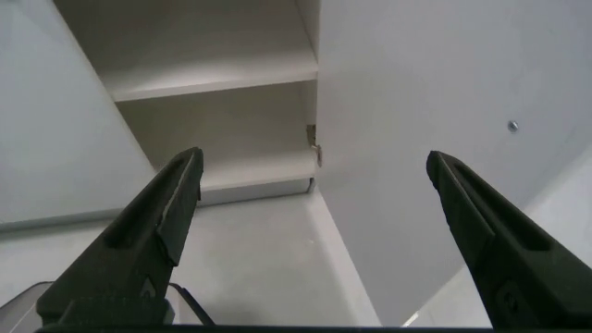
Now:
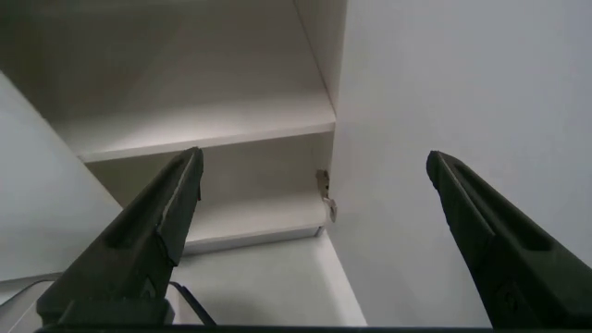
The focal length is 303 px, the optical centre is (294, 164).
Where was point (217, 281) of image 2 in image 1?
[220, 227]
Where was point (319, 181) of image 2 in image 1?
[308, 133]
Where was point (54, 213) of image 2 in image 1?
[84, 149]
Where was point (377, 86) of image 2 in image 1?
[342, 22]
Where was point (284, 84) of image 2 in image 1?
[277, 44]
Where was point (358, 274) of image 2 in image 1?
[339, 204]
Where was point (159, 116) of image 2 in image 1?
[174, 66]
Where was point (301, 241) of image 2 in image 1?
[293, 195]
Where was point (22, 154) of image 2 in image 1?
[67, 88]
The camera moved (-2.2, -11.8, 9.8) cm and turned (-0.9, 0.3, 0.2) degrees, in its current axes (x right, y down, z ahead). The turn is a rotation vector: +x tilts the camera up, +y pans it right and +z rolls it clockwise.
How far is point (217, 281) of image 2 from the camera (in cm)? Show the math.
Same point in image 1: (220, 227)
Lens distortion: small
Without the rotation = (220, 227) rotated by (0.9, -0.3, -0.2) degrees = (219, 222)
Parallax in y = 222 - 281 = -59 px
Pixels from centre = 222 - 164 = 58 px
Depth = (focal length · move down - pixels from centre · move ahead) / parallax = (303 · (-11.8) - 58 · 9.8) / (-59) = (-3575.4 - 568.4) / (-59) = -4143.8 / (-59) = 70.2 cm
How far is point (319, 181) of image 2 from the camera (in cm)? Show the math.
Same point in image 1: (308, 133)
Lens distortion: small
Without the rotation = (308, 133) rotated by (0.9, -0.3, -0.2) degrees = (306, 128)
Parallax in y = 128 - 181 = -53 px
Pixels from centre = 128 - 164 = -36 px
Depth = (focal length · move down - pixels from centre · move ahead) / parallax = (303 · (-11.8) - (-36) · 9.8) / (-53) = (-3575.4 - (-352.8)) / (-53) = -3222.6 / (-53) = 60.8 cm
